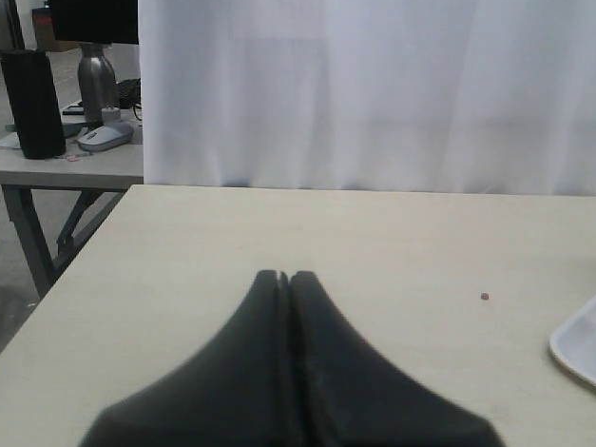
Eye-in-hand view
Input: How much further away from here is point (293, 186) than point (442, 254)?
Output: 14.9 centimetres
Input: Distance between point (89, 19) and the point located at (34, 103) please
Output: 23.0 centimetres
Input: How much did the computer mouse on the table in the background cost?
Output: Can't tell from the photo.
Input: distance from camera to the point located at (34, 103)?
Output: 81.7 centimetres
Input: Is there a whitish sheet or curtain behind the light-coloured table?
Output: Yes, there is.
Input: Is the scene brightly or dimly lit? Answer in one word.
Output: Brightly
